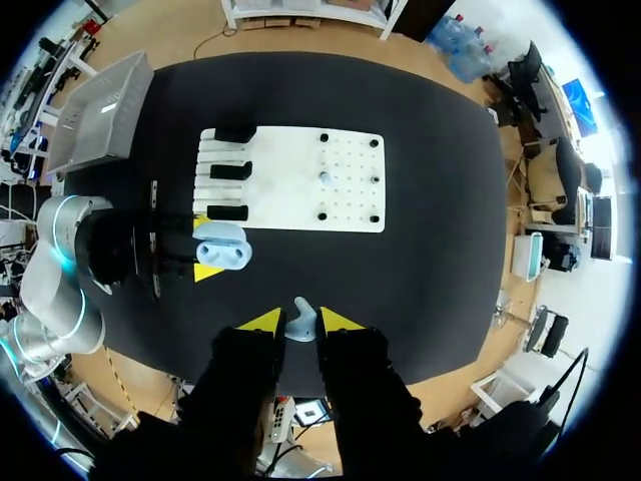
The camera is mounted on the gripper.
The small pale earbud near 299,323 has a depth from the camera of 9.3 cm.
From the lens, the spot at 274,79 is about 29.4 cm away.
The black stands near 230,169 appears at a camera distance of 27.4 cm.
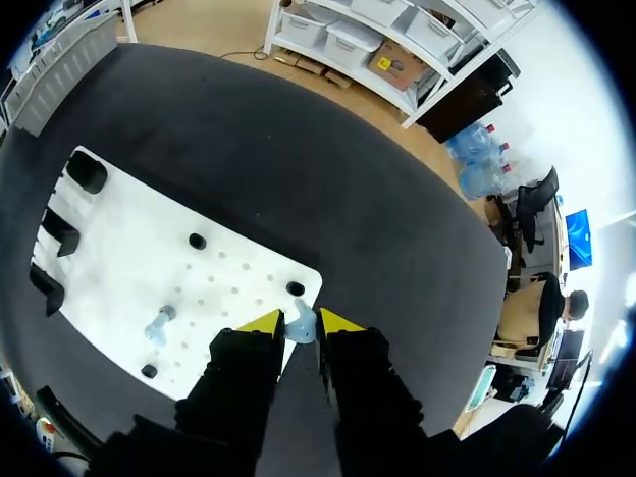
The spot at 286,92 has a depth from the camera of 19.3 cm.
From the lens, the spot at 380,260 is about 19.4 cm away.
The spot at 484,169 appears at a camera distance of 120.5 cm.
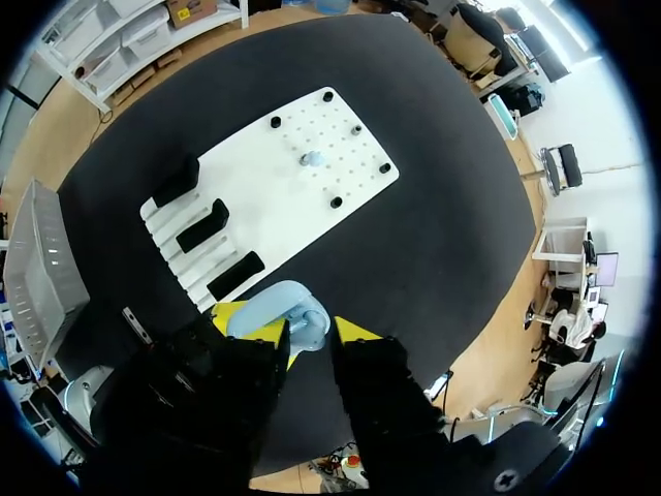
The black stands near 212,225 has a depth from the camera of 20.1 cm.
From the lens, the spot at 382,114 is about 26.5 cm away.
The spot at 499,202 appears at a camera distance of 31.9 cm.
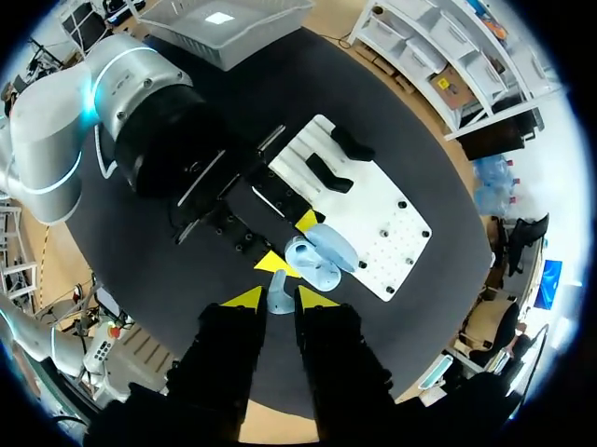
The white board near 391,224 has a depth from the camera of 28.7 cm.
From the lens, the open case near 315,256 is about 14.3 cm away.
The spot at 436,263 appears at a camera distance of 30.7 cm.
